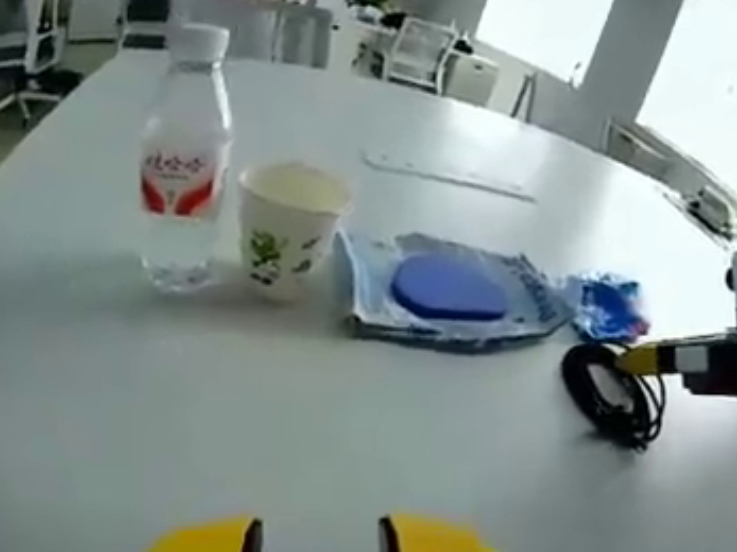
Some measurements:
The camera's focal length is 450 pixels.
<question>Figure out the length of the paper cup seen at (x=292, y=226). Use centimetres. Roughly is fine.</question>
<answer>9 cm</answer>
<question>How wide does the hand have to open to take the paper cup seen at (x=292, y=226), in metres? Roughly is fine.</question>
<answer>0.06 m</answer>
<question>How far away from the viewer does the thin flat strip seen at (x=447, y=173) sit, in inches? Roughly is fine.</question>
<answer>23 in</answer>
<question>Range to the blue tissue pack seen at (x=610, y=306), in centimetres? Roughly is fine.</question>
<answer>40 cm</answer>
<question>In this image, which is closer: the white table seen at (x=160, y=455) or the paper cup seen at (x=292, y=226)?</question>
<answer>the white table</answer>
